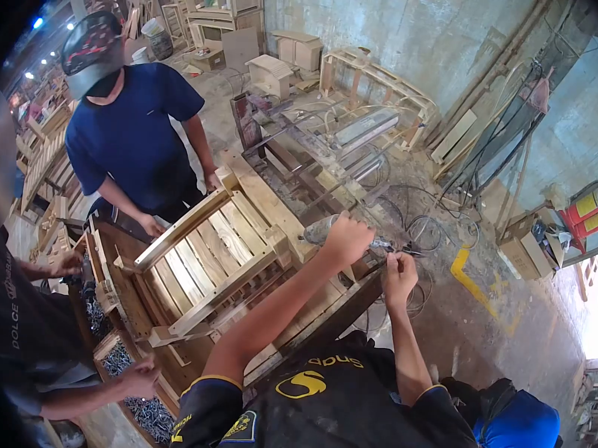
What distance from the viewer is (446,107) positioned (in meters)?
1.466

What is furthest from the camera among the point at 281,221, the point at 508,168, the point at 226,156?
the point at 508,168

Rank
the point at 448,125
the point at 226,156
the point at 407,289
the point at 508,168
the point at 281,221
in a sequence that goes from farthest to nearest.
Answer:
the point at 448,125
the point at 508,168
the point at 226,156
the point at 281,221
the point at 407,289

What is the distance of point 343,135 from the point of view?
74.4 centimetres

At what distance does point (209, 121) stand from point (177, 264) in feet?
6.422

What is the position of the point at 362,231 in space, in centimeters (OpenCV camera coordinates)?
(12.4, 1.3, 43.6)

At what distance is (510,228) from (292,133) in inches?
87.83

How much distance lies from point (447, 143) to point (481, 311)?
1.517m

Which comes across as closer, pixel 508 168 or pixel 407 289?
pixel 407 289

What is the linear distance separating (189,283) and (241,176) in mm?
370

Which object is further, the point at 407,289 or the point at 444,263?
the point at 444,263

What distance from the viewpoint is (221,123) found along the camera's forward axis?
208.0 centimetres

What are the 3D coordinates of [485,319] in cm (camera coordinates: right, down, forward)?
(159.2, 81.6, 136.3)

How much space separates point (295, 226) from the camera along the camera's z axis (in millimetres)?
596

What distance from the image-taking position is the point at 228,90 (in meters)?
2.239

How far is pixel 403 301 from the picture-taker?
0.432 meters

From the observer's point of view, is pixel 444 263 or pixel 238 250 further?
pixel 444 263

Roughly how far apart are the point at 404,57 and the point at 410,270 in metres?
1.878

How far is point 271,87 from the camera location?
7.361 feet

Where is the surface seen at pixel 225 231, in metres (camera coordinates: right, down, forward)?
(-0.237, 0.021, 0.714)

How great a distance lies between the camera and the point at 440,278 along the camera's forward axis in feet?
5.078

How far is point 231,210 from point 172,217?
19.68 inches

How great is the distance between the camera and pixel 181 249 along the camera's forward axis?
693mm
